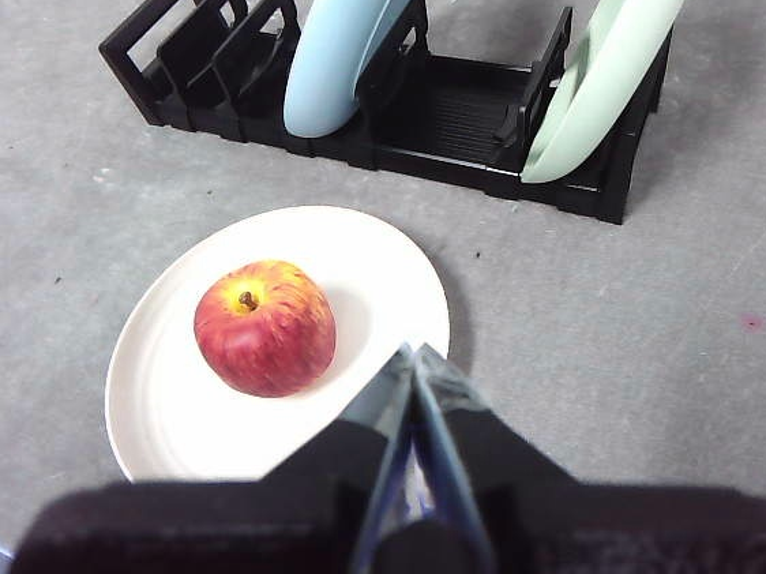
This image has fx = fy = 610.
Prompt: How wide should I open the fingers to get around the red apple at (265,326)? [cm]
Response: Something like 7.0 cm.

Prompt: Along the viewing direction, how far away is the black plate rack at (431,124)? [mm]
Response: 471 mm.

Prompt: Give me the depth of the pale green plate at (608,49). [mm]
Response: It's 273 mm away.

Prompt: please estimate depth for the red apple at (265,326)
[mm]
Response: Depth: 309 mm.

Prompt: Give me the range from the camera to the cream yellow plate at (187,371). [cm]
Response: Approximately 37.6 cm.

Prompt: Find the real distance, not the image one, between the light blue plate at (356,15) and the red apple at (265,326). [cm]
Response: About 17.1 cm.

